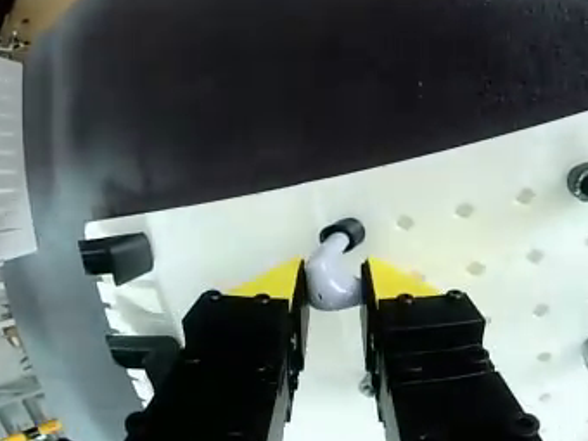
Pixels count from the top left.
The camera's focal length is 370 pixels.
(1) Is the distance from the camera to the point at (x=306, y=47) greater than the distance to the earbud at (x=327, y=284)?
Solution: yep
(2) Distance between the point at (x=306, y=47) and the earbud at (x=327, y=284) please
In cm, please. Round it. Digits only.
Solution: 9
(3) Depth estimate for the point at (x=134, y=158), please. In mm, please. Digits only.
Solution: 198
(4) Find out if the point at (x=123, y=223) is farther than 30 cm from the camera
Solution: nope
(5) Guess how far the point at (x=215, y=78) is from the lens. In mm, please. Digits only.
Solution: 156
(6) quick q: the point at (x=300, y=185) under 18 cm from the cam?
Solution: yep
